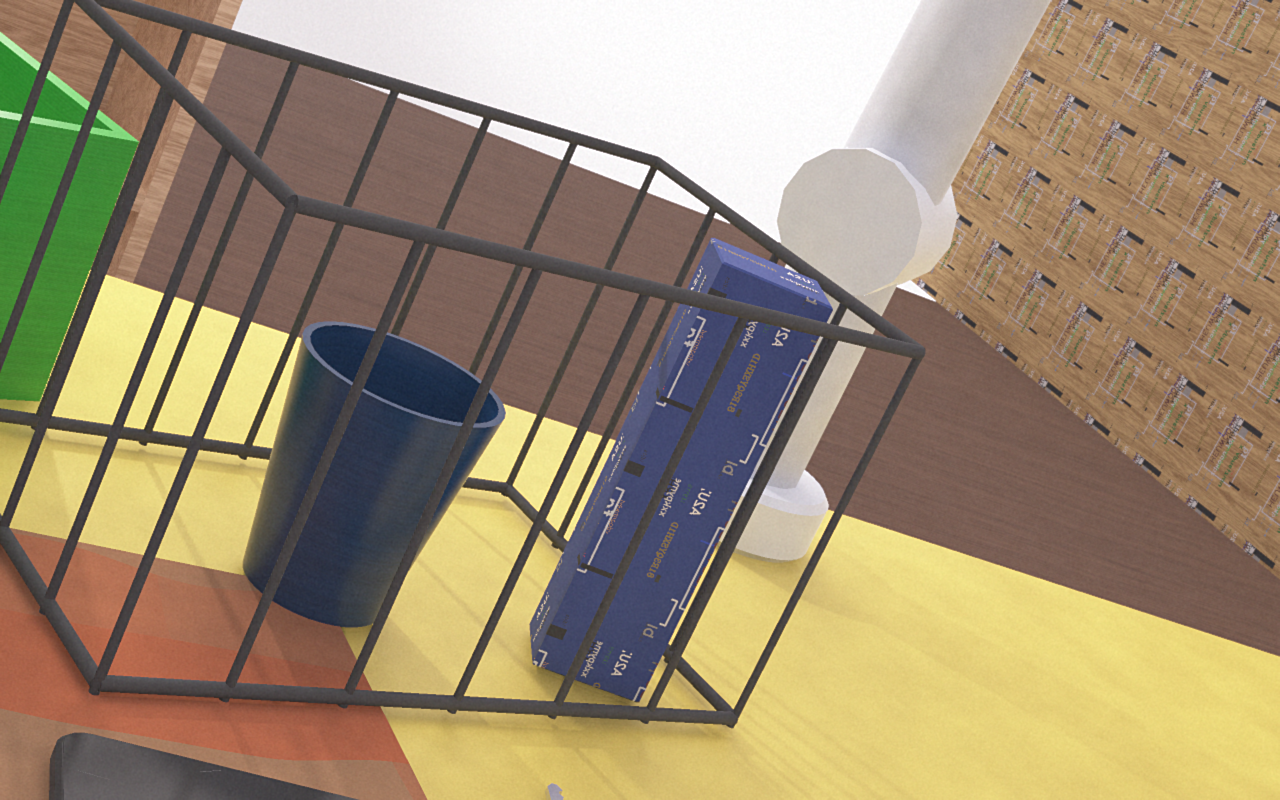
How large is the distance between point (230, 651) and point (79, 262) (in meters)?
0.20

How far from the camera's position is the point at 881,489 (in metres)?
3.96

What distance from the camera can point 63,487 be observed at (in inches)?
31.94

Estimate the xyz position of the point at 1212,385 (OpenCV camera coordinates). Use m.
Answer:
(1.364, -0.035, 4.997)

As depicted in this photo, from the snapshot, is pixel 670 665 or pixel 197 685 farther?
pixel 670 665

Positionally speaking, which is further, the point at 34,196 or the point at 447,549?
the point at 447,549

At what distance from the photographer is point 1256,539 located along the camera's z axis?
15.645 feet

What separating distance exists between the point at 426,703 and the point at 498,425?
107mm

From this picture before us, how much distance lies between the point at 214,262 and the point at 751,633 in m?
0.31

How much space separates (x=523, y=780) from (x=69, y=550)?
180mm

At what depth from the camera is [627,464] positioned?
81.6 centimetres

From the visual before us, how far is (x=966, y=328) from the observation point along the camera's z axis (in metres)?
5.80

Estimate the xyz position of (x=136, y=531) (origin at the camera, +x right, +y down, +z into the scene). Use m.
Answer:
(-0.193, 0.050, 0.804)

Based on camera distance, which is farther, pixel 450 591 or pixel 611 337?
pixel 611 337

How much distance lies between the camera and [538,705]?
2.616 ft

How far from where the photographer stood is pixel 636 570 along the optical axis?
2.729 feet

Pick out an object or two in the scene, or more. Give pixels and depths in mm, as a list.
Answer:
- cup (363, 469): 767 mm

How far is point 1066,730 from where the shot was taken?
1048 mm
